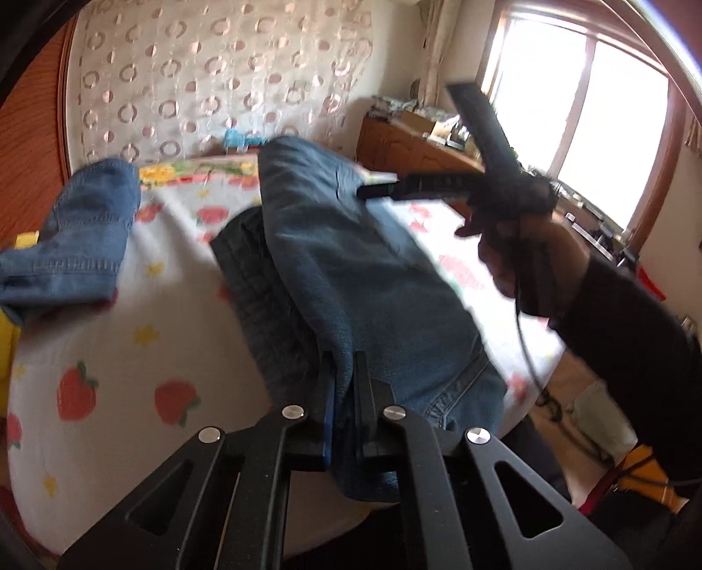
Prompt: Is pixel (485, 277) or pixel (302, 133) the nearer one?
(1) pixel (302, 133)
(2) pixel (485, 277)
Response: (2)

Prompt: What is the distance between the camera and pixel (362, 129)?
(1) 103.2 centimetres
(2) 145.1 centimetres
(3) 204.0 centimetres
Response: (3)

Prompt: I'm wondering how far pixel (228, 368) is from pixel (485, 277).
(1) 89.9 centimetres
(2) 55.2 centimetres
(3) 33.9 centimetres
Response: (3)

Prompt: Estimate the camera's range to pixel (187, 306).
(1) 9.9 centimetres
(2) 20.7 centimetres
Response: (2)

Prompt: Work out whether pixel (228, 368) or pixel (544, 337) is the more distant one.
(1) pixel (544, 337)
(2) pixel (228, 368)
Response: (1)

